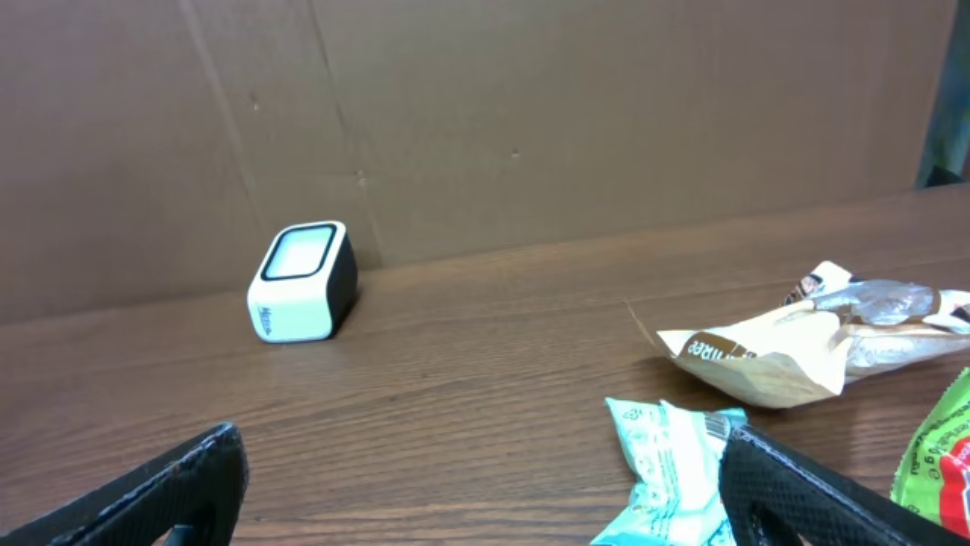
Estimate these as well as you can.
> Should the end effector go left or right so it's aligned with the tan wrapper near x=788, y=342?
right
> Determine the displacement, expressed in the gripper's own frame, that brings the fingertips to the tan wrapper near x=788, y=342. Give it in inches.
right by 6.9 in, down by 3.2 in, forward by 6.6 in
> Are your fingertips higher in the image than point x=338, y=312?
no
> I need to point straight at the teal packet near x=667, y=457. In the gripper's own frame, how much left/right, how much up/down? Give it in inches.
right by 4.0 in, down by 5.1 in
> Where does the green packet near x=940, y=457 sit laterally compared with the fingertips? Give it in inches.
right by 7.5 in
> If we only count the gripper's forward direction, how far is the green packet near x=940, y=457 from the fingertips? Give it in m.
approx. 0.082 m
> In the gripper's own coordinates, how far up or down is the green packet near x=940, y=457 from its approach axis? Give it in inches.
down by 3.3 in
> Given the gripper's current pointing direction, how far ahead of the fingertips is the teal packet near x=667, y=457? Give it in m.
approx. 0.128 m
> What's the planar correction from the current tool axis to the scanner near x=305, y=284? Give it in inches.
left by 7.0 in, down by 5.7 in
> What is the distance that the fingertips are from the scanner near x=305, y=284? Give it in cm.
approx. 43.5 cm
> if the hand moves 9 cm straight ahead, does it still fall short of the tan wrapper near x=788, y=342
yes
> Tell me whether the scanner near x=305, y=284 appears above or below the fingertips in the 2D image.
above
